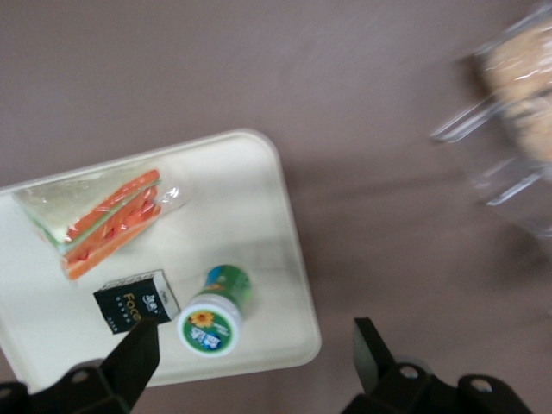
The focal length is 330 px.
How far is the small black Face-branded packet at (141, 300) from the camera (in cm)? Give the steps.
Physical size: about 7.5 cm
Opposite edges: (102, 311), (171, 293)
Size in the image = sqrt((171 - 102)^2 + (311 - 293)^2) = 71 px
Distance = focal length * physical size / size in the image = 330 * 7.5 / 71 = 34.9 cm
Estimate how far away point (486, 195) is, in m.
0.32
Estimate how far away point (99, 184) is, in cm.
31.0
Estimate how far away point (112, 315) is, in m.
0.35
